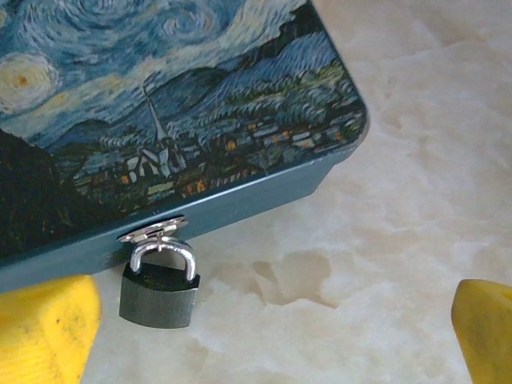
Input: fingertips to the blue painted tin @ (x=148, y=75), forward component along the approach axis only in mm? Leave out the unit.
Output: 62
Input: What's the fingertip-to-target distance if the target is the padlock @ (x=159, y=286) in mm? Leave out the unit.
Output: 75
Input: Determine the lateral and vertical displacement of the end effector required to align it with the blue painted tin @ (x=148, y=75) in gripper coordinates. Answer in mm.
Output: 46 to the left, 42 up
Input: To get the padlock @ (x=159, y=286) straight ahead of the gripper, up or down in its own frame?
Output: down
